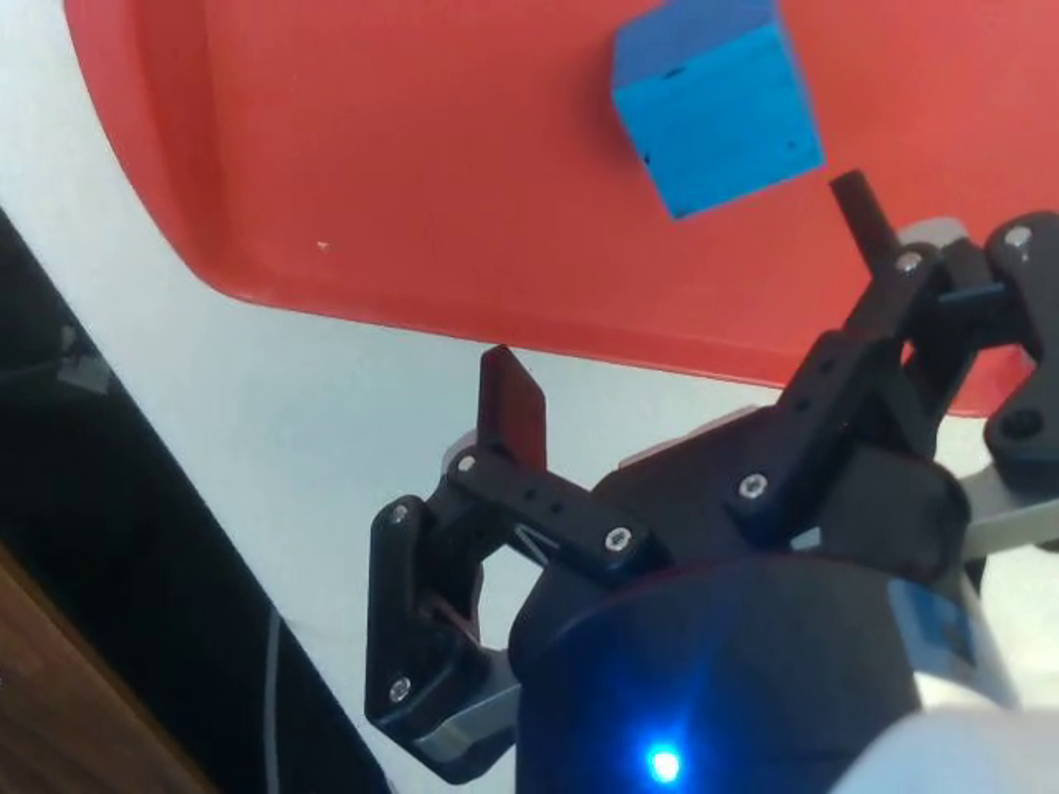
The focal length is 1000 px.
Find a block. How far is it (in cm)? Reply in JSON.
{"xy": [707, 86], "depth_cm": 29.5}
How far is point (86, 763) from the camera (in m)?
0.851
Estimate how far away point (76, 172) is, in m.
0.399
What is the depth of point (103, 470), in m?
0.789
